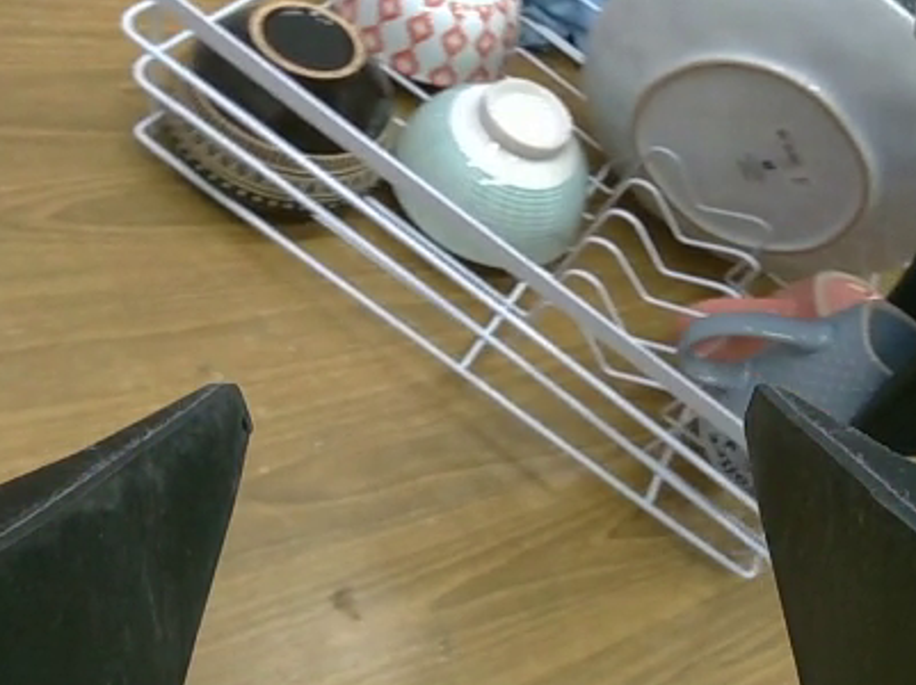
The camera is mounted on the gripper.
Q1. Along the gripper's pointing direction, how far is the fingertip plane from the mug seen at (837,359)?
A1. 12.2 cm

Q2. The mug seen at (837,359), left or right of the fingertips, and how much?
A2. right 12.6 cm

